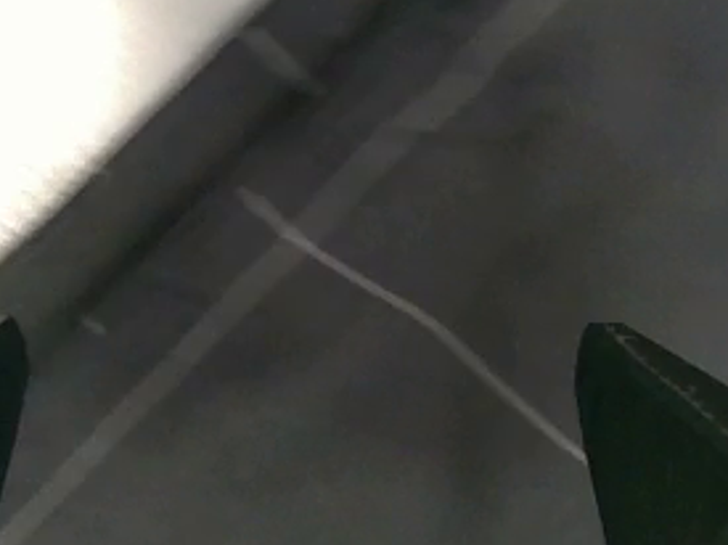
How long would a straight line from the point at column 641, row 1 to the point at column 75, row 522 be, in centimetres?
Roughly 15.0 centimetres.
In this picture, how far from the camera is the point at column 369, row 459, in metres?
Roughly 0.212 metres.
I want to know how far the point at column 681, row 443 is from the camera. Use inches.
Roughly 4.2 inches.
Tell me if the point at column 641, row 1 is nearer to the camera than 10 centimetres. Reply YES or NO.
NO.
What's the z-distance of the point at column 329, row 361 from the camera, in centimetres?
Roughly 20.4 centimetres.
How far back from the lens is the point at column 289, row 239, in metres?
Roughly 0.195 metres.
